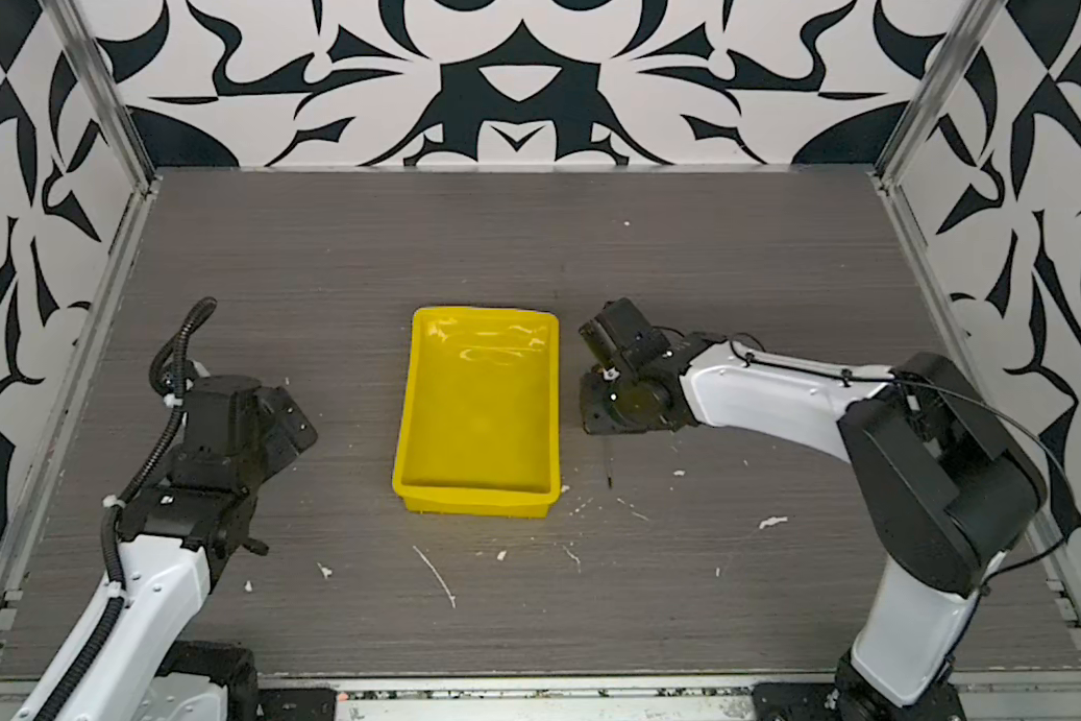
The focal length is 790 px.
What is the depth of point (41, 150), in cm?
101.8
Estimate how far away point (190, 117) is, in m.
1.20
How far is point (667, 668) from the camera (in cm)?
79.1
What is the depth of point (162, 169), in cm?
127.9
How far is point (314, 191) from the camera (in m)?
1.23
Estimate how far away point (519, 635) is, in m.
0.82
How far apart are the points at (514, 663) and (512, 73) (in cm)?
76.3
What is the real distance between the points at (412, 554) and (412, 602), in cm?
5.0
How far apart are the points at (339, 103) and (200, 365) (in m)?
0.52
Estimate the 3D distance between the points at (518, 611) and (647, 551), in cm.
15.9
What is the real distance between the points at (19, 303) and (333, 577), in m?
0.51
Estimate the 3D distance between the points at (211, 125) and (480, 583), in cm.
78.2
